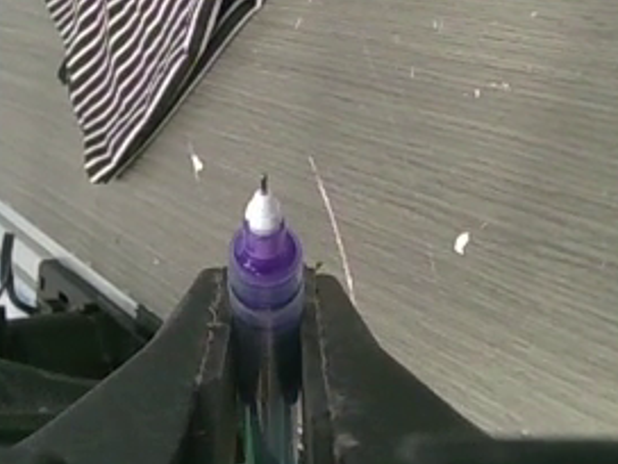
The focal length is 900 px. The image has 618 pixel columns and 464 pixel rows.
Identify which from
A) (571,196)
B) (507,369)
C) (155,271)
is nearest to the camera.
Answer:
(571,196)

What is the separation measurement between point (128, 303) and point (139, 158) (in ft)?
0.303

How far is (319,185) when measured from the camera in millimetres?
409

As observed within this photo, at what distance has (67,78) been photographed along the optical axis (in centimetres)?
57.7

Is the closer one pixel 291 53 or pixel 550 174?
pixel 550 174

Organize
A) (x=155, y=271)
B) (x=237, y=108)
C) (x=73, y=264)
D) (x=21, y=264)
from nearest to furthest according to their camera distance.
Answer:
(x=237, y=108) → (x=155, y=271) → (x=73, y=264) → (x=21, y=264)

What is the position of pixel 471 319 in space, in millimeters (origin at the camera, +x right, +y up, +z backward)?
(61, -33, -345)

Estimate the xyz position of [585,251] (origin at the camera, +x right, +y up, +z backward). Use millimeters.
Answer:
(93, -6, -305)

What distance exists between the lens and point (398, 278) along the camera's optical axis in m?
0.374

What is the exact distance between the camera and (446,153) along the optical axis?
13.72 inches

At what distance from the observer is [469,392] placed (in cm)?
34.9

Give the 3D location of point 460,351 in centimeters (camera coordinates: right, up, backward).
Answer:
(5.8, -4.6, -35.1)

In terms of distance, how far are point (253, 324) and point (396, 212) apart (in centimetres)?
25.8

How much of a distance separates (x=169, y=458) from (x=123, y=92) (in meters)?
0.470

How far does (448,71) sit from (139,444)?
287mm

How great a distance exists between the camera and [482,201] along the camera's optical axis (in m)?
0.336

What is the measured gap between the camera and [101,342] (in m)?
0.533

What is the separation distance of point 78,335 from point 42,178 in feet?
0.549

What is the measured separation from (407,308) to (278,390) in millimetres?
248

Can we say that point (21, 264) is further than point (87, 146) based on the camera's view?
Yes

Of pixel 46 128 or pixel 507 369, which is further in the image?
pixel 46 128

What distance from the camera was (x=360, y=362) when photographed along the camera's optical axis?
101 millimetres

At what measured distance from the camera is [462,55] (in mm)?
338
